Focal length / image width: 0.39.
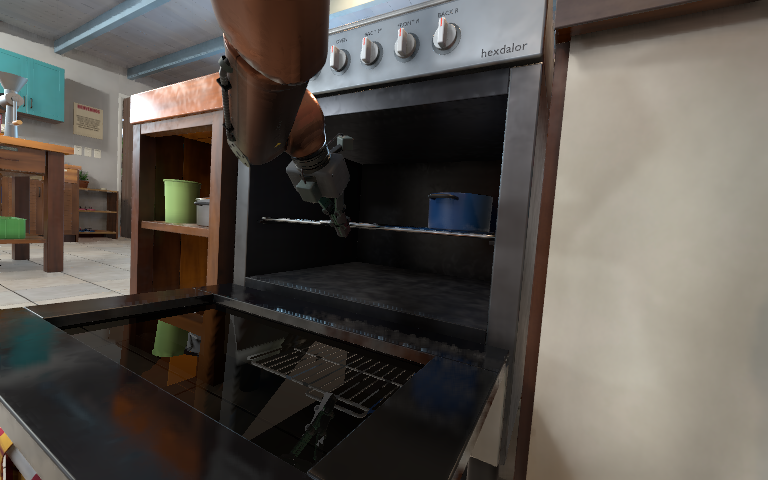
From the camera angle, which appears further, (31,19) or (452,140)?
(31,19)

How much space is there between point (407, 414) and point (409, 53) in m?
0.587

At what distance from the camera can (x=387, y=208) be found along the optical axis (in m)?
1.259

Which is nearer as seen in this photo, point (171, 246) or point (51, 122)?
point (171, 246)

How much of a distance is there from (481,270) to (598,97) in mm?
694

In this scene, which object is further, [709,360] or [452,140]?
[452,140]

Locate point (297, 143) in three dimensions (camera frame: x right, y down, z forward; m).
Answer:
(-0.131, -0.146, 0.481)

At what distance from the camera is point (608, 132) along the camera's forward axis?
1.523 ft

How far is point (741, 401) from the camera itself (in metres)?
0.405

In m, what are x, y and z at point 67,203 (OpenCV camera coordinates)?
(-3.661, -0.422, 3.665)

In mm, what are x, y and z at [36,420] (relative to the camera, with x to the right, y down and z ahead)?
(-286, 148, 261)

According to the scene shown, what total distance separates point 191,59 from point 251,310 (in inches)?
173.16

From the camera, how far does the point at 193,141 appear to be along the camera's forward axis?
126.8 cm

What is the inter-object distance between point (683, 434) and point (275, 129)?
65.9cm

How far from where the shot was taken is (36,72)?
11.686 feet

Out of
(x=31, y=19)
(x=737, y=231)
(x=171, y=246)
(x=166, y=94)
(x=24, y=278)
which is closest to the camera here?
(x=737, y=231)

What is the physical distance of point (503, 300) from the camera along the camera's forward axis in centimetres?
54.2

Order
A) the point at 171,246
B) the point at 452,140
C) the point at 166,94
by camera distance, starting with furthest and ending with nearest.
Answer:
the point at 171,246 > the point at 166,94 > the point at 452,140

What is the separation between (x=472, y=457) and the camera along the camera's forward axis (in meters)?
0.591

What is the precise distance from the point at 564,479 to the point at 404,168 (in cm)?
99.3

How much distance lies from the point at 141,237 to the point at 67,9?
3927 mm

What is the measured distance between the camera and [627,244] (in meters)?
0.459

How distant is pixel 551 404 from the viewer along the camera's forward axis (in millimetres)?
505
